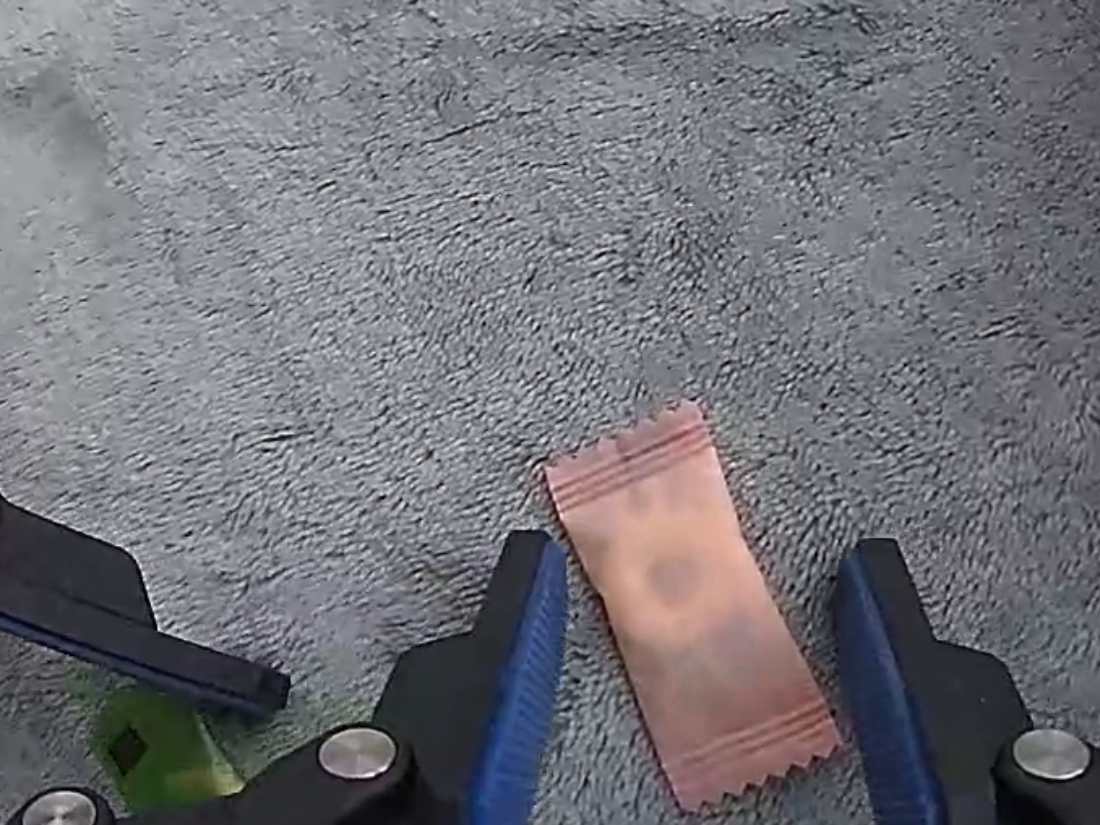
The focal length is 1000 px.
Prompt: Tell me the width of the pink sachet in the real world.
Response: 2.0cm.

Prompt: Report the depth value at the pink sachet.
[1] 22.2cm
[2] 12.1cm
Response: [2]

